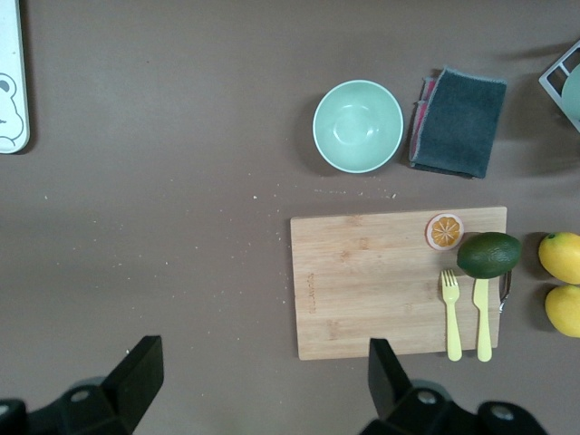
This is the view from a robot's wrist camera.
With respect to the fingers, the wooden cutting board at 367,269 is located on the right.
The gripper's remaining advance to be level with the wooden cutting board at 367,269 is 37.2 centimeters.
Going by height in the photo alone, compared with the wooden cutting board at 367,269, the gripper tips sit lower.
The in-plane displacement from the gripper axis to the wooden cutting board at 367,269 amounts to 13.0 centimeters right and 6.2 centimeters down.
